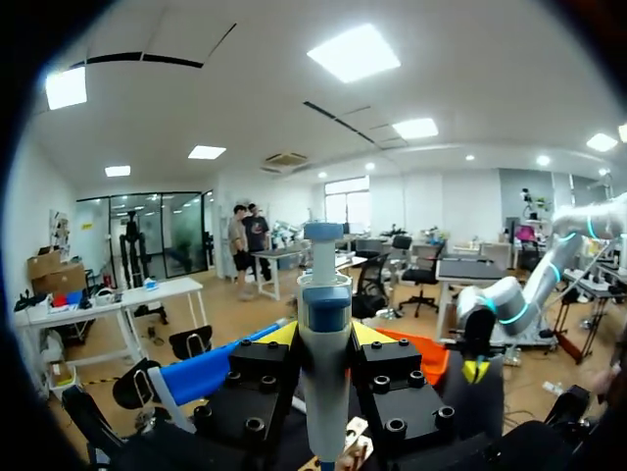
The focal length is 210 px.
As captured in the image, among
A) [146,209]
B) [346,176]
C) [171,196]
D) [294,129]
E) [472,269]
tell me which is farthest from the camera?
[346,176]

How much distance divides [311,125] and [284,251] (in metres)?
2.094

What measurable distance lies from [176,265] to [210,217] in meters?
1.684

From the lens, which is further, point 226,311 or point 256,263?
point 256,263

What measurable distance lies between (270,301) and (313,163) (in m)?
3.215

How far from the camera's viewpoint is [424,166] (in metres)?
4.365

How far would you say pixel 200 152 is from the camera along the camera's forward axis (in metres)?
2.951

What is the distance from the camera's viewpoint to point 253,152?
3.482 m

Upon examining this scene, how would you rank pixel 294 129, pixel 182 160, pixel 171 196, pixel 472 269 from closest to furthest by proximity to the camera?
pixel 472 269
pixel 294 129
pixel 182 160
pixel 171 196

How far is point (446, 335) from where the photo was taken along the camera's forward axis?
5.926ft

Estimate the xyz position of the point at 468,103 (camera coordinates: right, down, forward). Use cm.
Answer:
(176.9, -173.8, 161.8)

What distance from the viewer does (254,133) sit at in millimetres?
2697

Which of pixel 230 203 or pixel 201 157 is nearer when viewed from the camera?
pixel 201 157

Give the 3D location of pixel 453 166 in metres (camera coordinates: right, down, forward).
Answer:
(3.113, -1.915, 4.055)

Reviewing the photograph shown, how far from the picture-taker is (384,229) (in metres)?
5.488

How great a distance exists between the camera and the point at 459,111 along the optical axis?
1.861 m

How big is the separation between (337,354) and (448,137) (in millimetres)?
3929

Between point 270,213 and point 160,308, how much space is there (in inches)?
150.60

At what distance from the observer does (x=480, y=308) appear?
1.055 feet

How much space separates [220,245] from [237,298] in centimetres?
177.1

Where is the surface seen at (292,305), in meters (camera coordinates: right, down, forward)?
(-0.475, 0.906, 3.048)

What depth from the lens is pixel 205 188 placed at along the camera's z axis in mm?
5026
